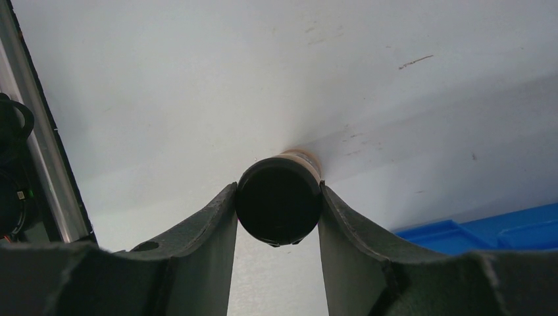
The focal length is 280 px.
Operator: Looking at this photo, would you say the surface at x=523, y=133 is nearer to the camera than the surface at x=151, y=170?
Robot: yes
Operator: When you look at this photo, can you tell me which of the two, the surface at x=39, y=49 or the surface at x=488, y=29, is positioned farther away from the camera that took it?
Robot: the surface at x=39, y=49
Operator: Give me the depth of the surface at x=254, y=302. In inches, please. A rough figure will do.
Robot: 10 inches
Operator: What is the depth value of the surface at x=268, y=148? In inches, please. A rough figure will do.
Robot: 9 inches
Operator: camera to the surface at x=125, y=172 distance pls
In inches, please. A rough figure will do.
Robot: 10 inches
